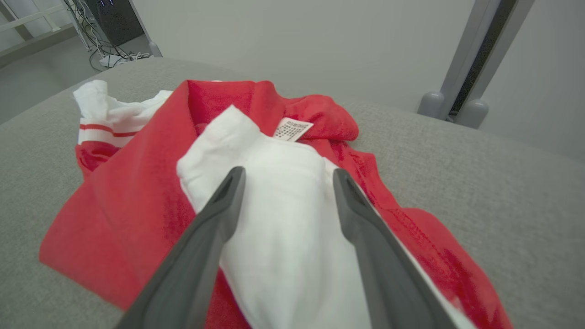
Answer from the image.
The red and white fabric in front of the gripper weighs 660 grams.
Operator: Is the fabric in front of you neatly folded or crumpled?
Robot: It is crumpled.
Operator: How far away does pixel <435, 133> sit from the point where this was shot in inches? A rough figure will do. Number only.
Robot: 8
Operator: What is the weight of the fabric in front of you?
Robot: 660 grams
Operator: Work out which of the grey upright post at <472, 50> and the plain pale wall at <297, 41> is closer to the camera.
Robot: grey upright post
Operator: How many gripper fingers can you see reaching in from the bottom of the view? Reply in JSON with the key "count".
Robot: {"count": 2}
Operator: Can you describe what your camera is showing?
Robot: Two dark gripper fingers are over a crumpled pile of red and white cloth on a grey surface, with pale panels and some cables in the background.
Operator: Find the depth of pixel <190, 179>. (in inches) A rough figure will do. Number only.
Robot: 4
